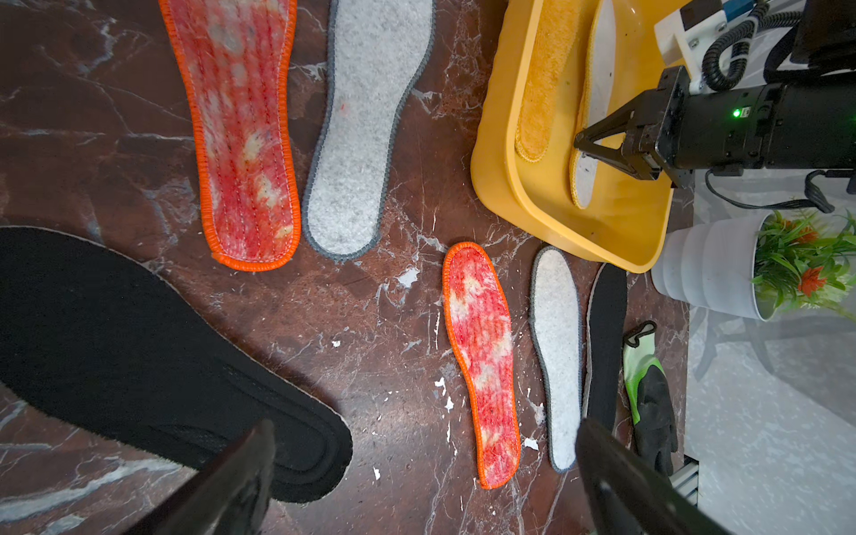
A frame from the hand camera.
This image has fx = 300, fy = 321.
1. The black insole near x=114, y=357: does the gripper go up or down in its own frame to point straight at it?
Down
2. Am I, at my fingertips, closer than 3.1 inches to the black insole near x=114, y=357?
No
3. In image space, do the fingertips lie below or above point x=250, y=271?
Below
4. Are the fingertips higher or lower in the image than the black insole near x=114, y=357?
Lower
